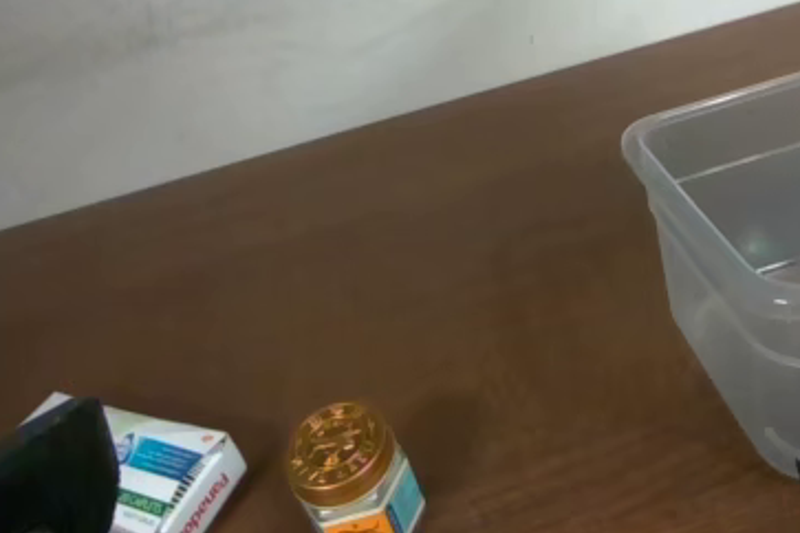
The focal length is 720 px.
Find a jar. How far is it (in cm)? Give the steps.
Position in the image: (355, 485)
Opposite edges: (306, 510), (403, 458)
Apparent span = sqrt((403 - 306)**2 + (510 - 458)**2) = 110 px
Real span ~ 3.8 cm
Depth = focal length * real span / apparent span = 720 * 3.8 / 110 = 24.9 cm
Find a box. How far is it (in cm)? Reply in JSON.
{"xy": [179, 459], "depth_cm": 30.3}
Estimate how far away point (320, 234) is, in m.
0.494
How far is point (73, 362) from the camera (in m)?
0.432
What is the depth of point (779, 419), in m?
0.250
